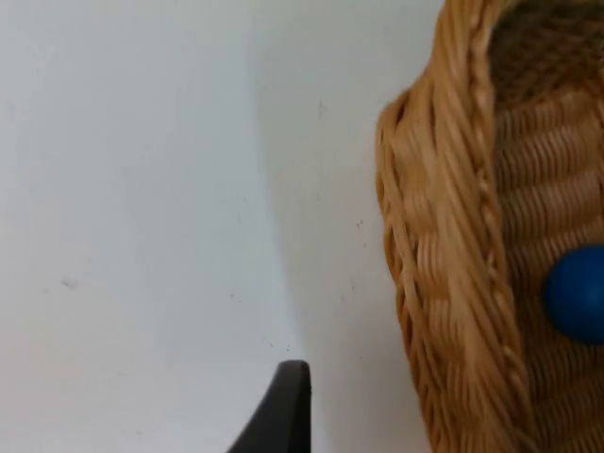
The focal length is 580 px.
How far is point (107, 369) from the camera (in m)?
0.185
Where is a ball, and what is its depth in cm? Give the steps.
Pixel: (578, 292)
Edge pixels: (573, 250), (573, 339)
Apparent span = 339 - 250 = 89 px
Real span ≈ 4.0 cm
Depth = focal length · real span / apparent span = 580 · 4.0 / 89 = 26.1 cm
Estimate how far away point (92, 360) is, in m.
0.183
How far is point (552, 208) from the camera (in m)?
0.266
